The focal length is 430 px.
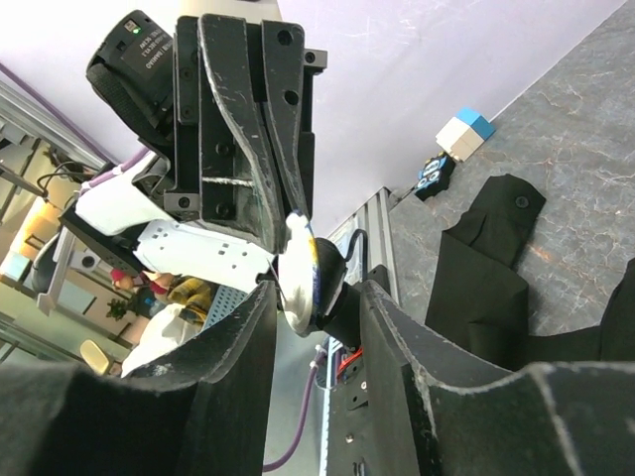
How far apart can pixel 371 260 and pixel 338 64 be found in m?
0.295

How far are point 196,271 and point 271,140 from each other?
347mm

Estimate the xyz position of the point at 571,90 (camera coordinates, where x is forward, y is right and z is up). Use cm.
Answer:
(48.6, 29.3, 16.9)

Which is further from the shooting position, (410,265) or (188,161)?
(410,265)

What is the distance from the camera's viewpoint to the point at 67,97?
70.1cm

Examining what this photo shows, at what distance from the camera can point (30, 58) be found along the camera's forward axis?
66.7 cm

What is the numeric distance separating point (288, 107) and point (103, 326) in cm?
594.2

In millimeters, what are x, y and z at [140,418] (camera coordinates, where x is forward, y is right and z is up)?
(45, -19, -19)

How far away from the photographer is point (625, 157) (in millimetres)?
368

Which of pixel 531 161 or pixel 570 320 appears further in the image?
pixel 531 161

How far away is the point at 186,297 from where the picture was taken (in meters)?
0.837

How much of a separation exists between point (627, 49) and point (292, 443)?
0.565 meters

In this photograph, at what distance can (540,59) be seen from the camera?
2.016 ft

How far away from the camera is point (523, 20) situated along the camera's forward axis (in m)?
0.589

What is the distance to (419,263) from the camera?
53.0 centimetres

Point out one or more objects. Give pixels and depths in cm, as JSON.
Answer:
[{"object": "brooch", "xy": [300, 273], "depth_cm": 14.0}]

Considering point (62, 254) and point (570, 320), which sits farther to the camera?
point (62, 254)

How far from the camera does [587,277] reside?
0.329 metres
